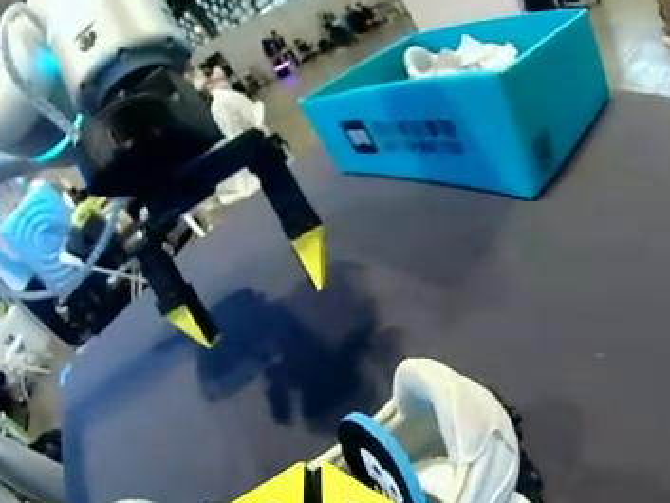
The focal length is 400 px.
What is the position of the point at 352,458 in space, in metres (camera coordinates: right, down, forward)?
(0.008, 0.090, 0.158)

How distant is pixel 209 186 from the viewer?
24.9 centimetres

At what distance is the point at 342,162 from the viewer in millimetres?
639

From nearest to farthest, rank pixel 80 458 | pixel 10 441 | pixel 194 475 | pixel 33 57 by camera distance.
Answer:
pixel 33 57, pixel 194 475, pixel 80 458, pixel 10 441

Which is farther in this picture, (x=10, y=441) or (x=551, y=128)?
(x=10, y=441)

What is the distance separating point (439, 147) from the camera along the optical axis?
446 millimetres

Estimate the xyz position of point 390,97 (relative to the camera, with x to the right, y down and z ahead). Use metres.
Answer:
(0.066, -0.184, 0.448)

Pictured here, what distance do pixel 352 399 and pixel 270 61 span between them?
722.4 cm

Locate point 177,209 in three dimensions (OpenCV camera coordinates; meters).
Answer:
(-0.105, -0.031, 0.255)

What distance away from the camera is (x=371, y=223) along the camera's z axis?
49.9 centimetres

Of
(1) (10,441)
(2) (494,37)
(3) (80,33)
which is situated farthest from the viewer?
(1) (10,441)

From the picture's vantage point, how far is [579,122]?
414 mm

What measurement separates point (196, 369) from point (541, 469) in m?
0.388

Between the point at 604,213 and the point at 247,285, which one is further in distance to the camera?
the point at 247,285

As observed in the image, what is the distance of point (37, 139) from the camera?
0.269 metres

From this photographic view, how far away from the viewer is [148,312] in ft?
2.118

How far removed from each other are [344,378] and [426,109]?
0.973 ft

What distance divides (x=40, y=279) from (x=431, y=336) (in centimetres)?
316.2

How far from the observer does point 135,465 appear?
0.356 metres

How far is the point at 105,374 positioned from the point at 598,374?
0.671 meters

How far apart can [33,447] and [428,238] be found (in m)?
2.819

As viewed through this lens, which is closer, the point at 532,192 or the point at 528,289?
the point at 528,289

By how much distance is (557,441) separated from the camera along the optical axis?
0.198m
